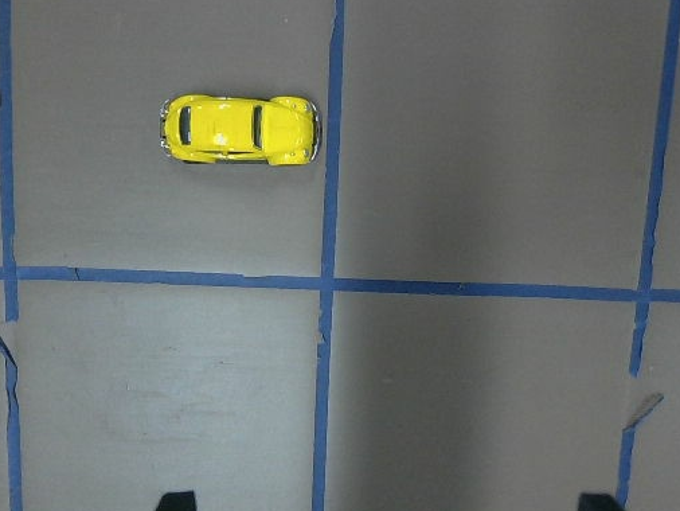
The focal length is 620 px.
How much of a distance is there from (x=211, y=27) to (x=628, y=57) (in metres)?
0.320

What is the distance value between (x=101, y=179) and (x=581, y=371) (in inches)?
15.60

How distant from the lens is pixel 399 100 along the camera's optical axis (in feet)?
1.592

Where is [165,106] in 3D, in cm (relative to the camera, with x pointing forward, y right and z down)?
(48.0, -13.3, -11.3)

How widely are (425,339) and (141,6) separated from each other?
0.336 metres

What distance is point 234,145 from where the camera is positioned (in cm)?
44.7

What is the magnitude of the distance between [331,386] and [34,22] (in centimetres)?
36.1

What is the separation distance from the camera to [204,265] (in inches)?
18.83

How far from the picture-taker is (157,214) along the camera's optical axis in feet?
1.575

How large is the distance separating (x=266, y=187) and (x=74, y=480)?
10.60 inches

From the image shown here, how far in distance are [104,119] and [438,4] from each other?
271 millimetres

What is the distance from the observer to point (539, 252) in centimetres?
47.9

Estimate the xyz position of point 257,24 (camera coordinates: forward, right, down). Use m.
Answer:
(0.487, -0.064, -0.177)

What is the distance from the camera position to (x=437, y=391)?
0.474m

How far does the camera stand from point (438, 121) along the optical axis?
0.484m

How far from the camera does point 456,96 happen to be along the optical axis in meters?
0.485

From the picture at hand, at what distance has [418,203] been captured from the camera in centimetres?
48.1

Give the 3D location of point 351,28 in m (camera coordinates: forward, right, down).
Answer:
(0.488, 0.009, -0.174)
